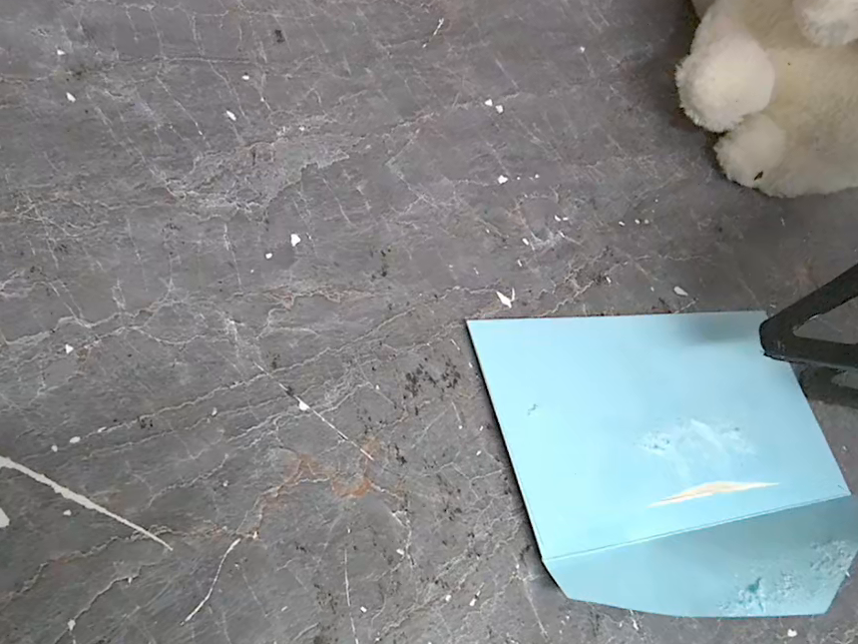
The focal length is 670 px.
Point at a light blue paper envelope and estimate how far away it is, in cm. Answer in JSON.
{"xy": [695, 511], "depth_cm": 32.9}
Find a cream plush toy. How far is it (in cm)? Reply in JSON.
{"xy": [828, 53], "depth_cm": 40.3}
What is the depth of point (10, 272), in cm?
25.8
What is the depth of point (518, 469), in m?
0.302
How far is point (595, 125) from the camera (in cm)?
42.3
